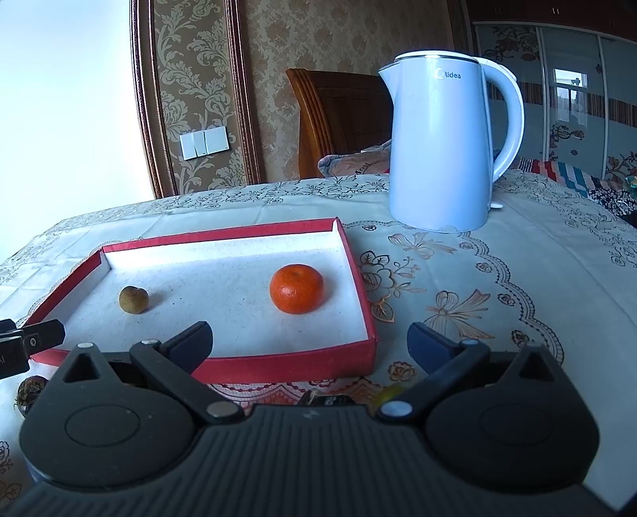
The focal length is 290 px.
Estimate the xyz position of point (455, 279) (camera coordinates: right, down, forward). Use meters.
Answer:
(0.137, 0.026, 0.253)

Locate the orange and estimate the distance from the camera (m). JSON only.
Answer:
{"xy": [296, 288], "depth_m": 0.224}

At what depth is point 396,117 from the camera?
354 mm

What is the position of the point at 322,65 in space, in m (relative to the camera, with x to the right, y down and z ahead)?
(0.061, -0.886, 1.209)

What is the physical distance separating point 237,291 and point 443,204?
0.263 m

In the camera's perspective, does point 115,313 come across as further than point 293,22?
No

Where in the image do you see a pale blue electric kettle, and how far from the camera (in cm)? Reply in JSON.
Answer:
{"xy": [438, 139], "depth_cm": 31.6}

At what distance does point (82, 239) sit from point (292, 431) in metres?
0.630

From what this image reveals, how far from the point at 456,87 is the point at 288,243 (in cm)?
27.3

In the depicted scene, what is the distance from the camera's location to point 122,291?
24.4 cm

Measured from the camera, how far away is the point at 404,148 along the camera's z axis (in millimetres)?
352

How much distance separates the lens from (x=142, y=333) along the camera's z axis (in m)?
0.226

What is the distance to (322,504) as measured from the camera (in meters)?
0.033

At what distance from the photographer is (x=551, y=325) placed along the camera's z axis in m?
0.177

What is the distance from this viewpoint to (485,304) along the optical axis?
21.5cm

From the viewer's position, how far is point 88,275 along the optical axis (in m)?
0.294

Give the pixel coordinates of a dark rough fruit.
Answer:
(30,391)

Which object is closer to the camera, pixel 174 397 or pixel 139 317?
pixel 174 397

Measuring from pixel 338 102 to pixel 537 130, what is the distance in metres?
2.743

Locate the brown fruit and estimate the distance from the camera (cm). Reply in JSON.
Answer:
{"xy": [133, 300], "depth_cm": 24.1}

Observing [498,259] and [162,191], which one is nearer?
[498,259]
